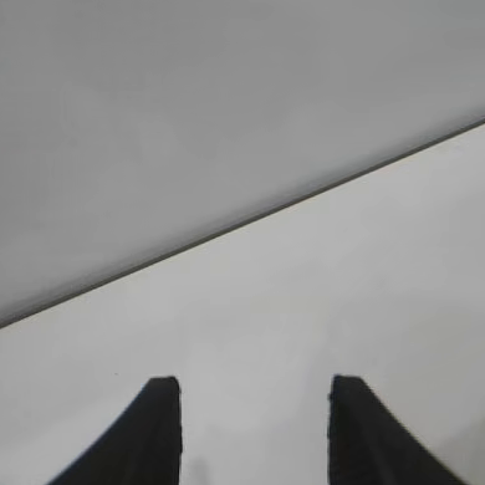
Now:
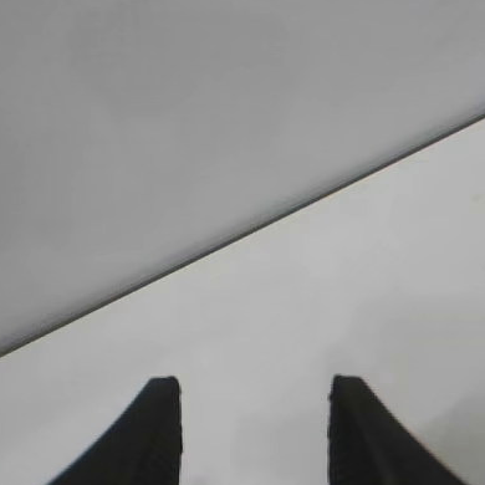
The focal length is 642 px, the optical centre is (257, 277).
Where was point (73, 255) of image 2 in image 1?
[70, 231]
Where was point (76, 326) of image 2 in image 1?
[68, 306]
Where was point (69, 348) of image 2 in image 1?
[59, 329]
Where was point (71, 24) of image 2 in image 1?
out of view
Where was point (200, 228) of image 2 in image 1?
[204, 212]
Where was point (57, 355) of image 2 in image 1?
[47, 335]
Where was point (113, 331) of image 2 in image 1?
[107, 314]
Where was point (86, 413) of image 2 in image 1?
[74, 397]
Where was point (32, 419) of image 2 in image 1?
[18, 401]
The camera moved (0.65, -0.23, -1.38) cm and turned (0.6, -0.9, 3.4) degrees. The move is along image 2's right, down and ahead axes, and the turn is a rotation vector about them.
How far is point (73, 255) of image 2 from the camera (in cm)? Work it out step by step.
In image 1: (70, 231)
Lens distortion: small
Corrected for the turn = (70, 231) rotated by (-0.6, 0.9, -3.4) degrees = (79, 249)
Disparity in x = 79 − 73 = 6 px, too small to triangulate
Depth by eye ≈ 31.9 cm
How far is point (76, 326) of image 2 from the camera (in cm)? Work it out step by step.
In image 1: (68, 306)
Lens distortion: small
Corrected for the turn = (68, 306) rotated by (-0.6, 0.9, -3.4) degrees = (81, 323)
Disparity in x = 81 − 76 = 5 px, too small to triangulate
Depth by eye ≈ 34.9 cm
